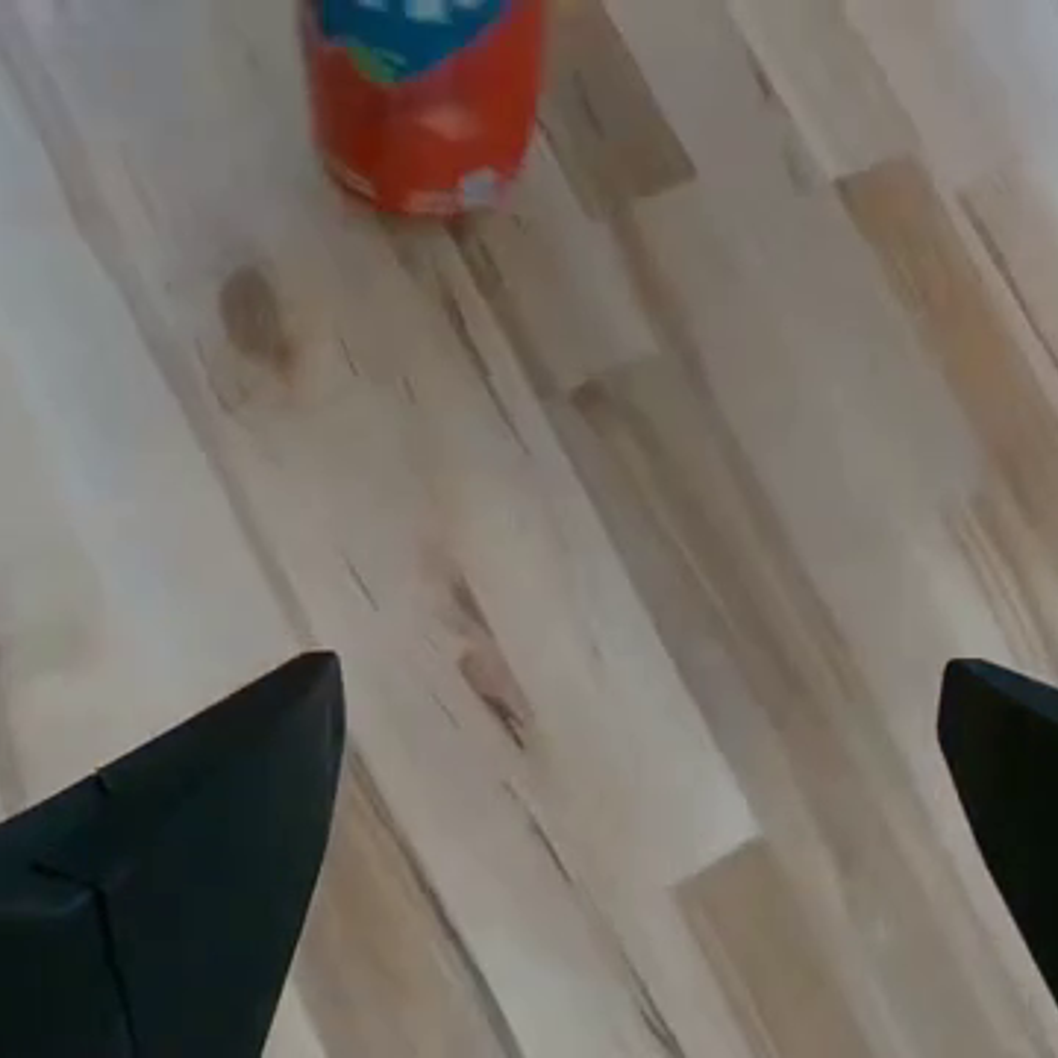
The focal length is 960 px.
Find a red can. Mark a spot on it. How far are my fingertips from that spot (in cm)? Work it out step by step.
Where the fingertips would meet: at (666, 691), depth ≈ 10.9 cm
Red can: at (427, 107), depth ≈ 24.8 cm
Ahead = object depth − fingertip depth = 24.8 − 10.9 = 13.9 cm
Right of the fingertips ≈ -4.9 cm
Down from the fingertips ≈ -12.9 cm
Distance = √(ahead² + right² + down²) = √(13.9² + (-4.9)² + (-12.9)²) = 19.6 cm
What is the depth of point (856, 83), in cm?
34.4
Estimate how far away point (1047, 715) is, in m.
0.09
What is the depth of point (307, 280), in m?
0.29
